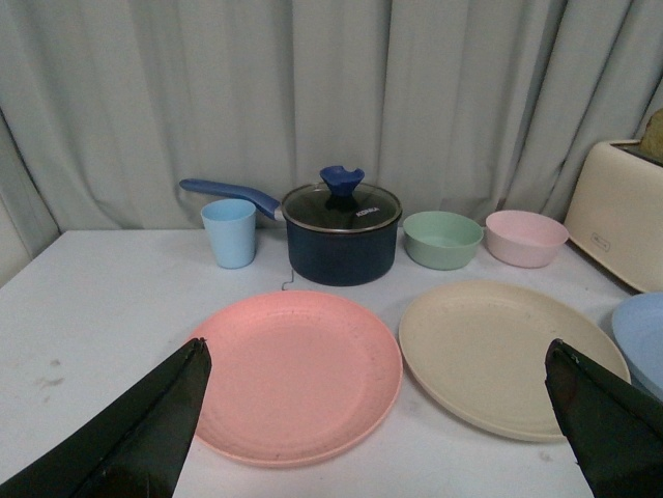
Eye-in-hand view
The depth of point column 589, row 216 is 63.1 cm.
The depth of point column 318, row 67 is 54.6 cm.
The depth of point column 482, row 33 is 54.6 cm.
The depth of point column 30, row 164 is 61.8 cm.
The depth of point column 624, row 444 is 7.6 cm.
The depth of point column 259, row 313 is 50.0 cm.
